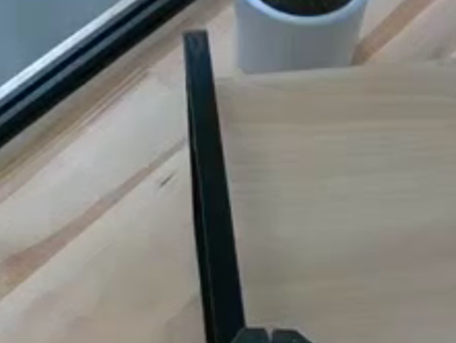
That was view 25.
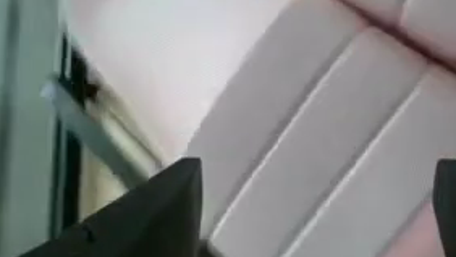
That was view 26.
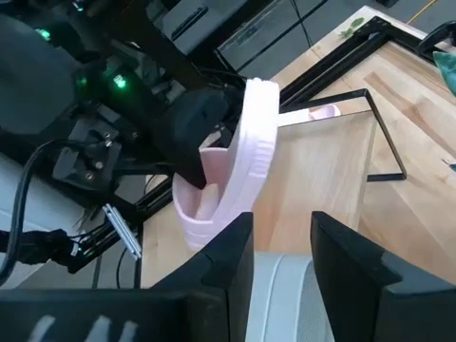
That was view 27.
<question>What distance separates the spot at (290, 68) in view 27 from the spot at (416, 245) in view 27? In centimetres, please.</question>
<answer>58 centimetres</answer>
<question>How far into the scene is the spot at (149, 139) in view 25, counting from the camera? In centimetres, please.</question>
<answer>That's 49 centimetres.</answer>
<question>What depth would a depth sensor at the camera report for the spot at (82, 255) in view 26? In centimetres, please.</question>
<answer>The spot at (82, 255) in view 26 sits about 7 centimetres away.</answer>
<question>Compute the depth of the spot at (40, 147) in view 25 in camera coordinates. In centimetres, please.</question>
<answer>It's roughly 48 centimetres from the lens.</answer>
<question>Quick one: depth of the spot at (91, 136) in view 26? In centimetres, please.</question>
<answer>27 centimetres from the camera.</answer>
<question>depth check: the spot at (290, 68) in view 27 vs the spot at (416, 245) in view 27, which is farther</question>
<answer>the spot at (290, 68) in view 27</answer>
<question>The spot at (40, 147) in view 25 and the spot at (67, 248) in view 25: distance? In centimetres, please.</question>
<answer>Roughly 8 centimetres.</answer>
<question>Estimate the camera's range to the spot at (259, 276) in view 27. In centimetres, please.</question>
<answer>Roughly 24 centimetres.</answer>
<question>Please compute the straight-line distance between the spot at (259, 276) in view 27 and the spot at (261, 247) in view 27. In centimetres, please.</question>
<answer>Estimated: 10 centimetres.</answer>
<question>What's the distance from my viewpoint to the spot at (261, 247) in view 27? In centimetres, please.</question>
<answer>It's 34 centimetres away.</answer>
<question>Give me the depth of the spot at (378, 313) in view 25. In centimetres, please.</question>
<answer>It's 27 centimetres away.</answer>
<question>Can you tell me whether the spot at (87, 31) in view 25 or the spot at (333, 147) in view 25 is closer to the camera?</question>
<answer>It looks like the spot at (333, 147) in view 25 is nearer.</answer>
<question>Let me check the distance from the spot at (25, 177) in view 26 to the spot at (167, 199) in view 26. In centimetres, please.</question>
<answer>Just about 198 centimetres.</answer>
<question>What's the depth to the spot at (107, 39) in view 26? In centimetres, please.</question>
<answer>The spot at (107, 39) in view 26 sits about 26 centimetres away.</answer>
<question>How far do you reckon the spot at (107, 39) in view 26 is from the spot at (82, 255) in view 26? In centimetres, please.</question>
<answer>I'd say 21 centimetres.</answer>
